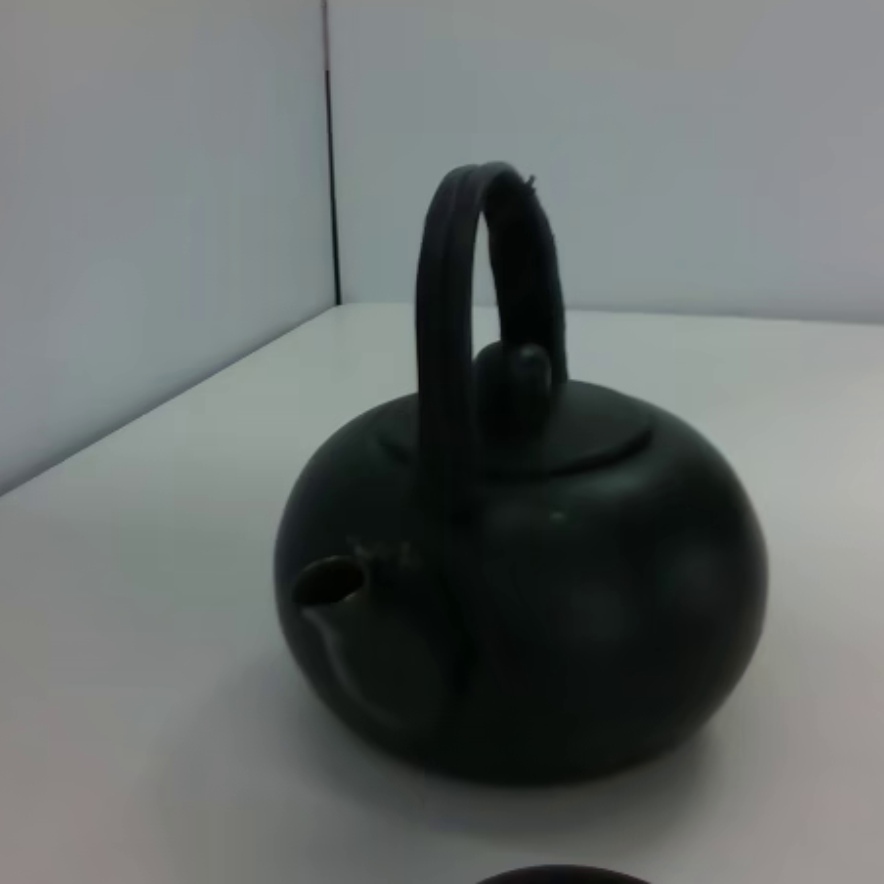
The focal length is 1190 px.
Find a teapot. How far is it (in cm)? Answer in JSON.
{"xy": [523, 566], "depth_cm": 28.0}
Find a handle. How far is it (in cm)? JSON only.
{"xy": [491, 190], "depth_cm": 31.9}
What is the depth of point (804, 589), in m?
0.405
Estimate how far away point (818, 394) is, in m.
0.588
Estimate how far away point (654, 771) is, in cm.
31.8
